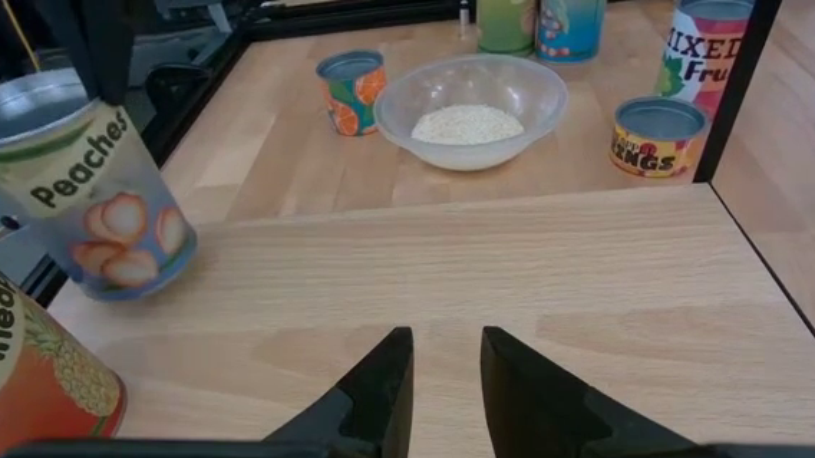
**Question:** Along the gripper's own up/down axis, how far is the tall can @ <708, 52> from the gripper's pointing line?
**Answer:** Nudge it 87 mm up.

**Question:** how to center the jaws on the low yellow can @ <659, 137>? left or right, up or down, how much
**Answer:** Adjust 178 mm right and 26 mm up.

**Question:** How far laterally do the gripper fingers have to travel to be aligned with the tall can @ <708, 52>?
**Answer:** Roughly 226 mm right for the tall can @ <708, 52>.

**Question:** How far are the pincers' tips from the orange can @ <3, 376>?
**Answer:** roughly 165 mm

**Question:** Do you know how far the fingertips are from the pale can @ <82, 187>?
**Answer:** Looks like 185 mm.

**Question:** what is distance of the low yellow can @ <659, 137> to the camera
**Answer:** Roughly 340 mm from the viewpoint.

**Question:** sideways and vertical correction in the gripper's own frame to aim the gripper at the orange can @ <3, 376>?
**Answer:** The alignment correction needed for the orange can @ <3, 376> in the tool frame is 154 mm left and 40 mm down.

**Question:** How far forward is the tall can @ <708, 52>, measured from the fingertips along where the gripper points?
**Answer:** 294 mm from the fingertips.

